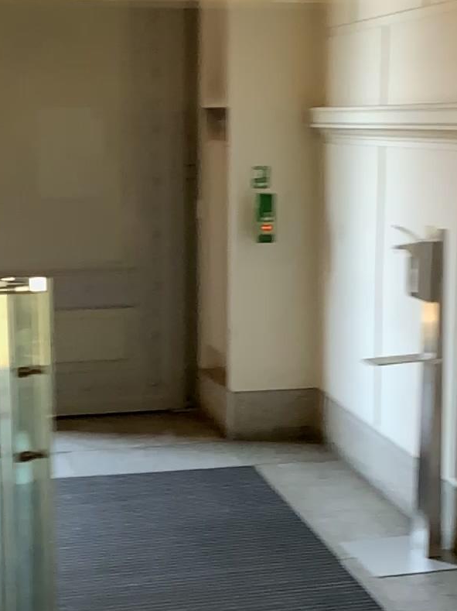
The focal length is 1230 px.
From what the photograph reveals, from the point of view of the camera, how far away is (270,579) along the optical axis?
4.75 metres

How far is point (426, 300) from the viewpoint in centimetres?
491

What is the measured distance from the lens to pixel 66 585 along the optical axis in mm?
4636

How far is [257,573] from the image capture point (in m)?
4.81
